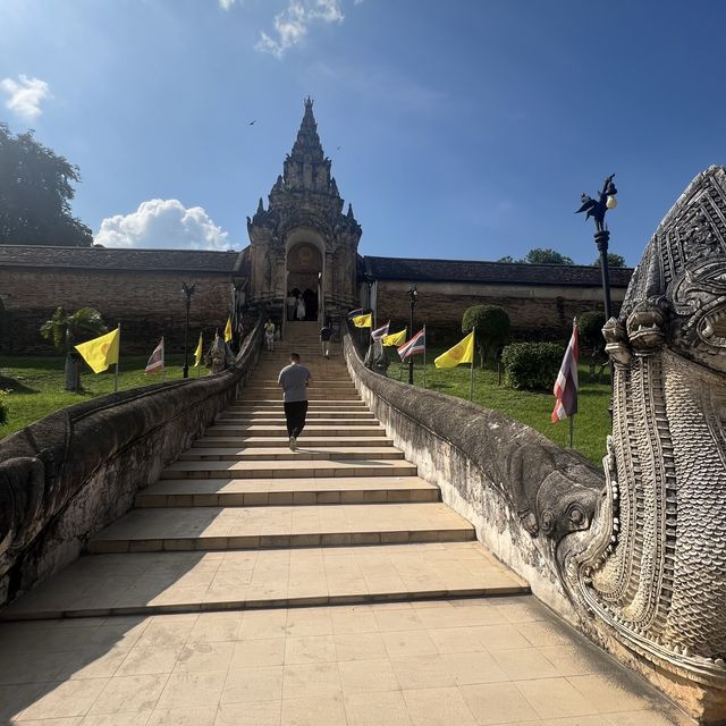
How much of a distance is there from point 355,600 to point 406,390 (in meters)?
4.05

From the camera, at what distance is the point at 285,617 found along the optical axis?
2676 millimetres

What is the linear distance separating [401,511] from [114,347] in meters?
6.22

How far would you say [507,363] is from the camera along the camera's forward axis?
43.4ft

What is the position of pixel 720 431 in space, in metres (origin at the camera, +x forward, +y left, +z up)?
(1.91, -1.59, -0.30)

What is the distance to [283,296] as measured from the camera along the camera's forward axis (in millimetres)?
22016

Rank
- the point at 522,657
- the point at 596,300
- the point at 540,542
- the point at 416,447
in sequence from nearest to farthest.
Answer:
the point at 522,657 → the point at 540,542 → the point at 416,447 → the point at 596,300

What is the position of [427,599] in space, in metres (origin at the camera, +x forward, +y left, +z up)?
(2.94, -0.44, -1.61)

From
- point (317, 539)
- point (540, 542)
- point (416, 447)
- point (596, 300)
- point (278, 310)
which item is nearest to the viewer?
point (540, 542)

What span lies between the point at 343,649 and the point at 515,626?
1060 millimetres

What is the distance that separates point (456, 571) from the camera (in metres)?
3.27

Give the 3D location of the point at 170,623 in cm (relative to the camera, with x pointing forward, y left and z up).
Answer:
(260, 116, -157)

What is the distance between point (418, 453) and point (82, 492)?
12.3ft

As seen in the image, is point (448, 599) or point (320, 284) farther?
point (320, 284)

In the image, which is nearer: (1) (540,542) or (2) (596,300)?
(1) (540,542)

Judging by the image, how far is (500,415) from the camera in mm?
3859

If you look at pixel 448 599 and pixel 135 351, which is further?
pixel 135 351

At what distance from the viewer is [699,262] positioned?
1.97 metres

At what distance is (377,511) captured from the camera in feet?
14.7

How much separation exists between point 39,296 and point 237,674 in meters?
26.2

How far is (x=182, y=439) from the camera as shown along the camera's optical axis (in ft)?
20.2

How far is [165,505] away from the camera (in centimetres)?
453

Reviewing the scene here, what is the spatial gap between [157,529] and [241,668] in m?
2.09
